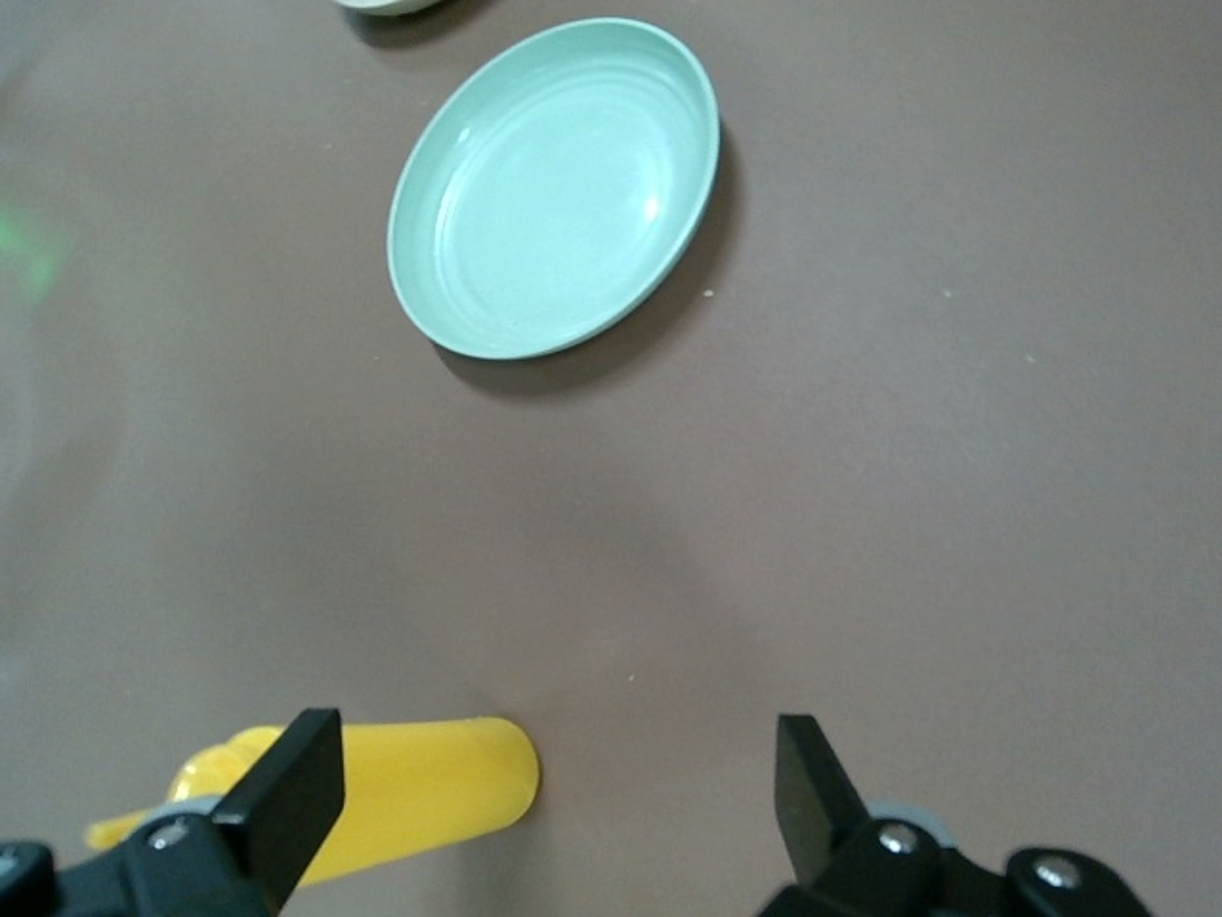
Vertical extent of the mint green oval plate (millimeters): 23
